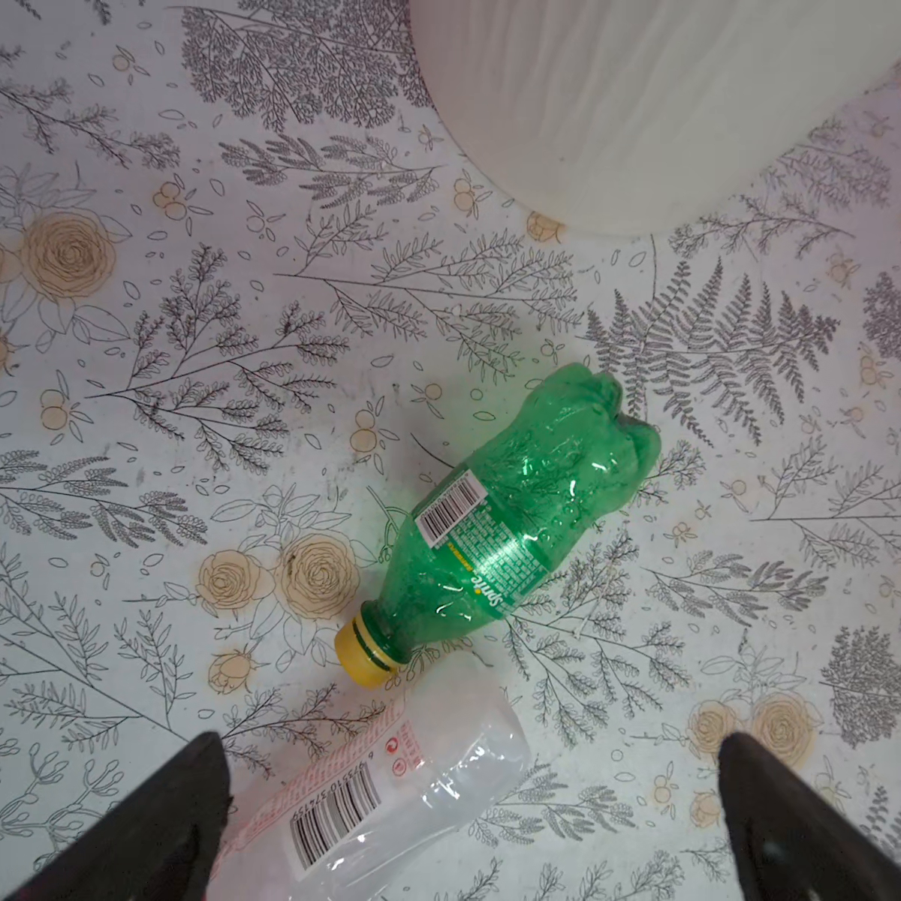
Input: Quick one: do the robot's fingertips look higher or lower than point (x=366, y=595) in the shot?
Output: Lower
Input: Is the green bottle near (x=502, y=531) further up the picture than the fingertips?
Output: Yes
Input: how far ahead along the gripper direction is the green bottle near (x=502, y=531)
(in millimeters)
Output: 107 mm
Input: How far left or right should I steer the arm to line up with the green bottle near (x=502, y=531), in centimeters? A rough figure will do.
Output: Right by 1 cm
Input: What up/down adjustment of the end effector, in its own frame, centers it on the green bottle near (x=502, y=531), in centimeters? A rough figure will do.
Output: Down by 2 cm
